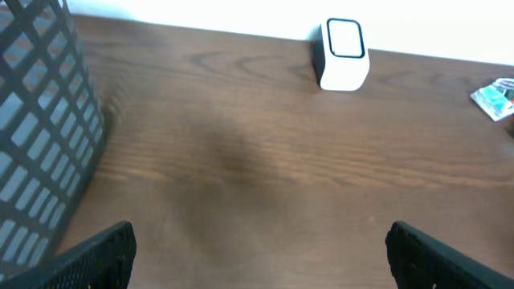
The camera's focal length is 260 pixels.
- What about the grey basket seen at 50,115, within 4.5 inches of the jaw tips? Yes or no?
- no
